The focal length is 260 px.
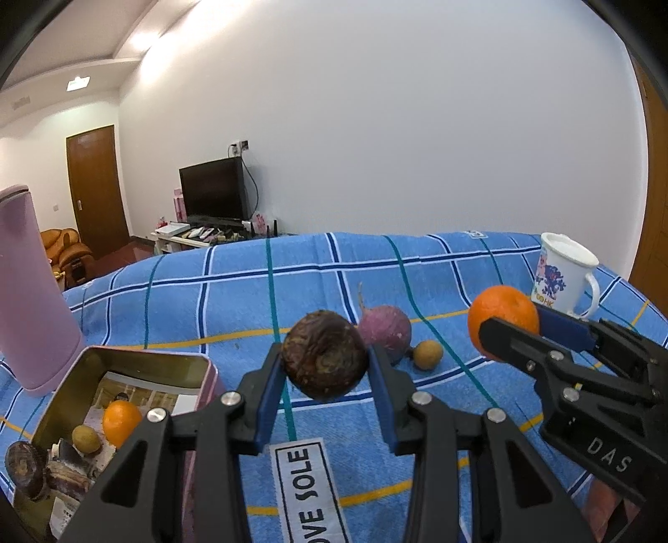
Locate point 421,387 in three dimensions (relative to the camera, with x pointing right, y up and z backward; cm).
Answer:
(7.7, -8.3, -18.7)

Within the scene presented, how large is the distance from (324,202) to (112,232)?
3714mm

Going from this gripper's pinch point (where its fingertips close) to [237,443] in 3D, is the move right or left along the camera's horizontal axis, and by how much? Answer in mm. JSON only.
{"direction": "left", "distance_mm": 27}

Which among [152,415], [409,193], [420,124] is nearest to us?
[152,415]

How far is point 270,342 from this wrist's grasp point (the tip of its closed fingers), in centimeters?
11.2

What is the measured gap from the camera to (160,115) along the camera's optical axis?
179.7 centimetres

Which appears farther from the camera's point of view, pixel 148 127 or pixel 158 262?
pixel 148 127

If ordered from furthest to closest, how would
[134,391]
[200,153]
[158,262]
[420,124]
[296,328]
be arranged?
1. [200,153]
2. [420,124]
3. [158,262]
4. [134,391]
5. [296,328]

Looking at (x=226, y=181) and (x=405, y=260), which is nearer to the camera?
(x=405, y=260)

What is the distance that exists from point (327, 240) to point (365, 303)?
0.09 metres

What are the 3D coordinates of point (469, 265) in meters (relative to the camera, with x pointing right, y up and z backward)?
(0.192, 0.028, -0.307)

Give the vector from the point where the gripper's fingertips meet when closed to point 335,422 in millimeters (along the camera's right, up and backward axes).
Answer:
(6, -62, -32)

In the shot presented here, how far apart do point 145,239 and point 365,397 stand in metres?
3.96

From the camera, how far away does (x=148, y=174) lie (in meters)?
2.29

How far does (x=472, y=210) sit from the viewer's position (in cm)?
104.0

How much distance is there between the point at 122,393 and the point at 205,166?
1836mm

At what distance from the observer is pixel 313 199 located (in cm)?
144.1

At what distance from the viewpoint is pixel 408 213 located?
47.74 inches

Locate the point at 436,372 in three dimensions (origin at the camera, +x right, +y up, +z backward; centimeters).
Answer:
(9.6, -7.6, -20.0)

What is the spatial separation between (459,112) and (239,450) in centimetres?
132.1

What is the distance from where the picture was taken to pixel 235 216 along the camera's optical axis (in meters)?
1.63

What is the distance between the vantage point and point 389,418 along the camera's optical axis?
73 mm

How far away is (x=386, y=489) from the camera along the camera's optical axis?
11.4 centimetres

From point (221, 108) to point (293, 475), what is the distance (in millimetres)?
2103

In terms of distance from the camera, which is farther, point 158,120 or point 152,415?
point 158,120

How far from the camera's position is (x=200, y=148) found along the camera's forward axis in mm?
1713

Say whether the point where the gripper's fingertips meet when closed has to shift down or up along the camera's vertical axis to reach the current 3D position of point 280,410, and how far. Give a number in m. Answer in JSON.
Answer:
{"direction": "down", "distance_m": 0.058}
